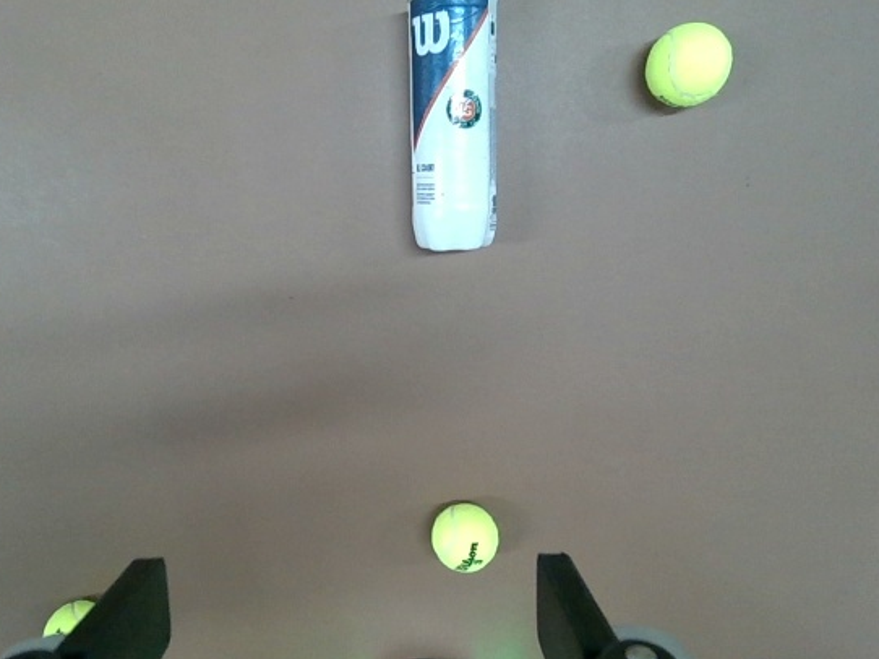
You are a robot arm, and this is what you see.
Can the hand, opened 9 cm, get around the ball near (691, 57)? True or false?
true
